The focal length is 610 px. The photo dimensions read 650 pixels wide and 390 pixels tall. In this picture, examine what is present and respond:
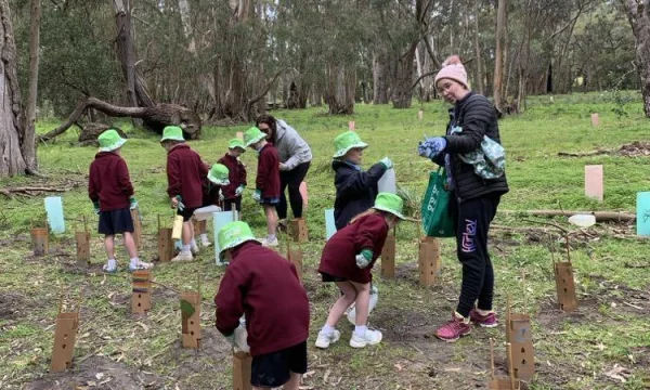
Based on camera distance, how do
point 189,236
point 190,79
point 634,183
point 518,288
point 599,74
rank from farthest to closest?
point 599,74 > point 190,79 > point 634,183 > point 189,236 > point 518,288

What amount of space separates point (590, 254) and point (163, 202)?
20.0ft

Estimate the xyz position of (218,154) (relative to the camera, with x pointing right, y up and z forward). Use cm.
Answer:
(-263, 100, 1494)

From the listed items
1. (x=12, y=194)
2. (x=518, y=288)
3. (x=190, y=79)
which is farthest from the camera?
(x=190, y=79)

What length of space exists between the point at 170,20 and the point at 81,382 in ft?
87.4

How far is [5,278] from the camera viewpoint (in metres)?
5.59

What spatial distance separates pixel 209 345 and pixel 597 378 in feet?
7.75

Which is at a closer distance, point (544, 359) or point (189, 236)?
point (544, 359)

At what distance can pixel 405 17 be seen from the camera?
109ft

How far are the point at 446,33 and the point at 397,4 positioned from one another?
15.7m

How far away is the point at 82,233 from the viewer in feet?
19.2

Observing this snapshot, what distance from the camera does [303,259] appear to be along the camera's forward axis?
6016 millimetres

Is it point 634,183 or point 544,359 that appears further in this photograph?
point 634,183

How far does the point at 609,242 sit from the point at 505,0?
17.9 meters

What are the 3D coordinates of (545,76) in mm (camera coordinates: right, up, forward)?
(17628, 9485, 48500)

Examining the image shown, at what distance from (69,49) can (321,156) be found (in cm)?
1184

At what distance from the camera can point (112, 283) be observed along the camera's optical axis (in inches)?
215

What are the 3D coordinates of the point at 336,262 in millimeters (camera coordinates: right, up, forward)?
(71, -424, 3795)

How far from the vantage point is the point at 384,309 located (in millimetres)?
4629

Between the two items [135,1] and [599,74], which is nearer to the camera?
[135,1]

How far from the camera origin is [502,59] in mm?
22156

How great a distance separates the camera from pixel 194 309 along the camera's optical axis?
3.82 metres

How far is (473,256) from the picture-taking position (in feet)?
12.6
